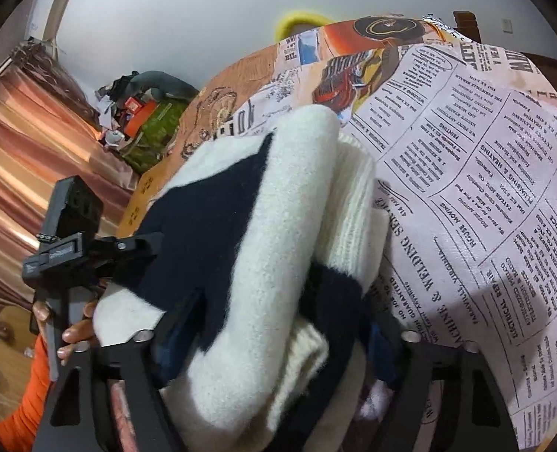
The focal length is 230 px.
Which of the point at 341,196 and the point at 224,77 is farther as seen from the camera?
the point at 224,77

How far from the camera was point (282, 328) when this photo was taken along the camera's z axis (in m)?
0.071

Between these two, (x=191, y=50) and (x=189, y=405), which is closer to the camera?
(x=189, y=405)

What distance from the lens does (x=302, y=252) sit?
0.078 m

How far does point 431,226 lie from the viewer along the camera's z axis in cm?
9.2

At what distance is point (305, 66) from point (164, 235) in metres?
0.288

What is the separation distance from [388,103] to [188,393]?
0.206 metres

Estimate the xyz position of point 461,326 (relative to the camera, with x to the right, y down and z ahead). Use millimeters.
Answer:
(83, 44, 71)

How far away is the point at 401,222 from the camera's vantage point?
10.4 cm

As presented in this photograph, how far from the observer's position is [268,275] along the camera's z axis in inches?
2.86

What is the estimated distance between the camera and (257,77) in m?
0.472

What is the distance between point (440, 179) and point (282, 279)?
0.342 ft

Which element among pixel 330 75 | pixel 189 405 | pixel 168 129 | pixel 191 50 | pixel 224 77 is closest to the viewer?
pixel 189 405

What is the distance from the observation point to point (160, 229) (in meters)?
0.180

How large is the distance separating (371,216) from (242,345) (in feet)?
0.256

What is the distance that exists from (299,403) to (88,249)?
16.4 cm

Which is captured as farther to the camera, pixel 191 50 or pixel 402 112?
pixel 191 50

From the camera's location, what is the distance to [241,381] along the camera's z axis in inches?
2.51

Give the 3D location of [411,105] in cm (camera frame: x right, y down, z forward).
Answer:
(9.1, -8.3, 12.2)

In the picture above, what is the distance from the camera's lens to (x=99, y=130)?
4.653ft

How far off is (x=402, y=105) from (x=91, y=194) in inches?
12.54

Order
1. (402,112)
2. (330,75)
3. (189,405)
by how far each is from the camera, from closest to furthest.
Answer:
(189,405) < (402,112) < (330,75)

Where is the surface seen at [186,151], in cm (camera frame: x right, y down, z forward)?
(-24.7, -20.2, 56.0)
